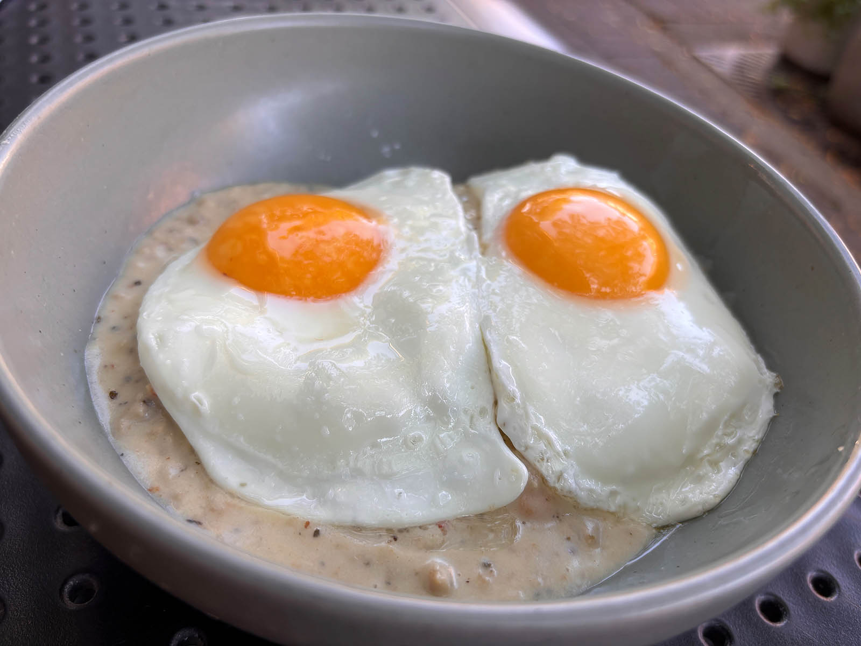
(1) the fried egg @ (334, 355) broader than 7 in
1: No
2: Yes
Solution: 1
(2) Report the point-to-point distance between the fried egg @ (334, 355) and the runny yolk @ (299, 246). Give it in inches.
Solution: 1 in
